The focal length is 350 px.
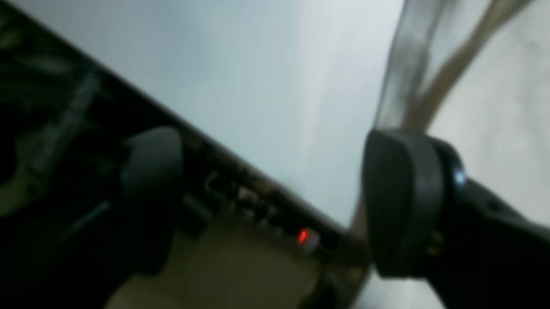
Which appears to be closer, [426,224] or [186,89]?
[426,224]

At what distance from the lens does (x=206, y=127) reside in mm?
161

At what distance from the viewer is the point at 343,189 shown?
16.5 centimetres

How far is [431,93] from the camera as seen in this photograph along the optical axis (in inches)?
6.38

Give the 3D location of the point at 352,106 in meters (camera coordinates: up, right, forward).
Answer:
(0.022, 0.036, 0.162)

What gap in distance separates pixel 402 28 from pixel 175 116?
10.9 cm

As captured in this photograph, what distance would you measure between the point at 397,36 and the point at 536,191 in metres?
0.101

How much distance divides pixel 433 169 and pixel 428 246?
1.8cm

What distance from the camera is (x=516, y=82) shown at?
6.51 inches

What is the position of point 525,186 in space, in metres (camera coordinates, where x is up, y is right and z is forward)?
(-0.016, 0.121, 0.168)

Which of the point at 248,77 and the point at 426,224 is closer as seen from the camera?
the point at 426,224

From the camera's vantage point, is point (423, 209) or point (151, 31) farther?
point (151, 31)

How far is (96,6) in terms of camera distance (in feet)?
0.510

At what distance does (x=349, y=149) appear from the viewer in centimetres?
16.4

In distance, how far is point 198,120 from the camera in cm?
16.1

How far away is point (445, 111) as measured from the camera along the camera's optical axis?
165mm

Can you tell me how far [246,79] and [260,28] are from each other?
2.3 cm

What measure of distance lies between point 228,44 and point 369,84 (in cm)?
6.6

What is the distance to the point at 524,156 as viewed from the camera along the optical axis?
0.167m

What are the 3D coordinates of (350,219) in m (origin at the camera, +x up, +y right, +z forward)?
(-0.031, 0.035, 0.163)
